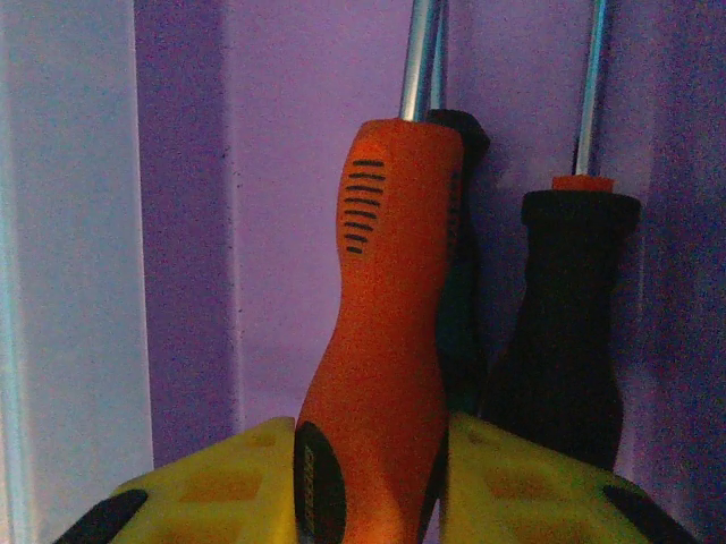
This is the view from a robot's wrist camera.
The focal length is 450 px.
Working left-to-right across the frame, which of the black-handled screwdriver seen at 568,306 and the orange-handled screwdriver seen at 381,328 gets handled last, the orange-handled screwdriver seen at 381,328 or the black-handled screwdriver seen at 568,306? the black-handled screwdriver
For a viewer looking at a mirror reflection of this photo, which item sits on the left-hand side, the orange-handled screwdriver seen at 381,328 or the black-handled screwdriver seen at 568,306? the black-handled screwdriver
